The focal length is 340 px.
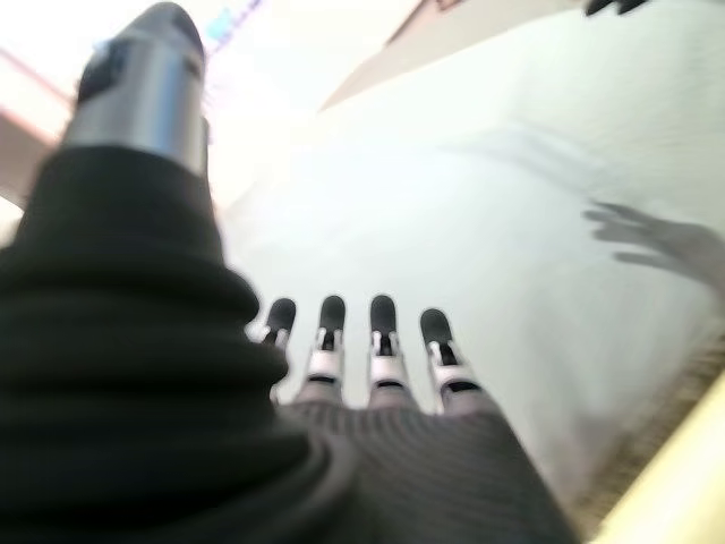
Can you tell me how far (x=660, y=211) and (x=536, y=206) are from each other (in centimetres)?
13.5

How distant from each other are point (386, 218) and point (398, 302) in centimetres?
15.1

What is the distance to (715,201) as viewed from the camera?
0.379m

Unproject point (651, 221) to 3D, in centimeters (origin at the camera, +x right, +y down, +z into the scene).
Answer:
(38.0, -6.7, 39.3)

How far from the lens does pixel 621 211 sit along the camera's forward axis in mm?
408

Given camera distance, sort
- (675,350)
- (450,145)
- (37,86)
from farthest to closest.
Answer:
(37,86) → (450,145) → (675,350)

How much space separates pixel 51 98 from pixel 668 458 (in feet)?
10.302

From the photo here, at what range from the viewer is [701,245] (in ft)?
1.219

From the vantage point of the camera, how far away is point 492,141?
473 mm

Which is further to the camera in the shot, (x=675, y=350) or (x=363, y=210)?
(x=363, y=210)

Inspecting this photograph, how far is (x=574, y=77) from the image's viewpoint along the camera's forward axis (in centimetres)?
48.0

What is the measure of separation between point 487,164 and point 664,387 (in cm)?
33.2

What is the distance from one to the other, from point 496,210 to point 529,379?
21.0 cm

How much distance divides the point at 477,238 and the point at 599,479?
0.308 m

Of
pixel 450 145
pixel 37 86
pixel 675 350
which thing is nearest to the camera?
pixel 675 350

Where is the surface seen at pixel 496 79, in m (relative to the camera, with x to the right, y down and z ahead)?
(0.270, -0.323, 0.546)

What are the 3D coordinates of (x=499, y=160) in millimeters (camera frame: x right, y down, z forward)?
(229, -160, 458)

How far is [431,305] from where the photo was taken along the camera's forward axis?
41.5 centimetres

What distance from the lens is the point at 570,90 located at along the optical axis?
0.476m

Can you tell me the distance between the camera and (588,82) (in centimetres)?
46.7

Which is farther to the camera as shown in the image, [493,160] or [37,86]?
[37,86]

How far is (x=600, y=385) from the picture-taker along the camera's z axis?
14.72 inches

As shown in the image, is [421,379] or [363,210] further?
[363,210]
